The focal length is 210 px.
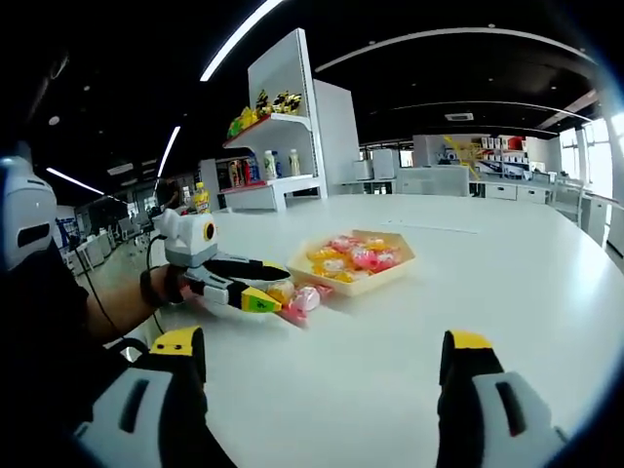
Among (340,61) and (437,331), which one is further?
(340,61)

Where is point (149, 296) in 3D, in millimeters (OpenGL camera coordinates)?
(-264, -96, -223)

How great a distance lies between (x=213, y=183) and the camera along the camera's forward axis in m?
6.059

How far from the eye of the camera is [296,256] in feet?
1.134

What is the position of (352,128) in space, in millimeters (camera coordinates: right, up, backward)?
(563, 1898, -3269)

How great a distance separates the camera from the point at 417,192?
1083 mm

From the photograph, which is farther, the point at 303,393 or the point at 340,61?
the point at 340,61

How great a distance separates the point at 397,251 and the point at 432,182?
0.923 m

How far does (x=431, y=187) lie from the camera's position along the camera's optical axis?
3.359 feet

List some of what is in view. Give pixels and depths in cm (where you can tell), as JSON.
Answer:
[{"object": "bowl", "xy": [369, 276]}, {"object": "white shelf", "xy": [273, 185], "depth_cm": 100.7}]

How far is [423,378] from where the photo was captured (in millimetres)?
124

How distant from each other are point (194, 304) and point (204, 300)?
0.063ft

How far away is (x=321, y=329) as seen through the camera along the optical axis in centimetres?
21.3

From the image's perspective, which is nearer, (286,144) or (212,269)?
(212,269)

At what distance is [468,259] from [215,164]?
7322 mm

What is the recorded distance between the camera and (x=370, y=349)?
0.173 meters

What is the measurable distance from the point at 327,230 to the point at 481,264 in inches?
16.26

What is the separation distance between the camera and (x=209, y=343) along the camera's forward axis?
0.636 feet
